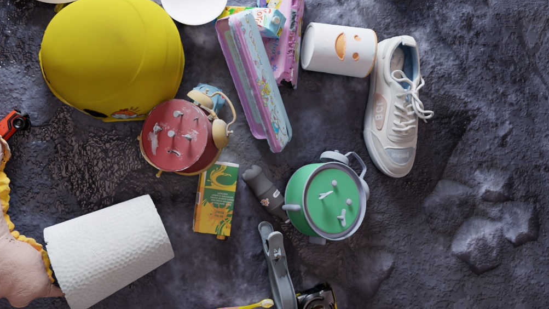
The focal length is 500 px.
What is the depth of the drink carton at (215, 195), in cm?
82.1
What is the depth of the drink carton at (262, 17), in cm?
81.8
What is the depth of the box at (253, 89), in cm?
77.7
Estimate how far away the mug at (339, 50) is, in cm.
84.6
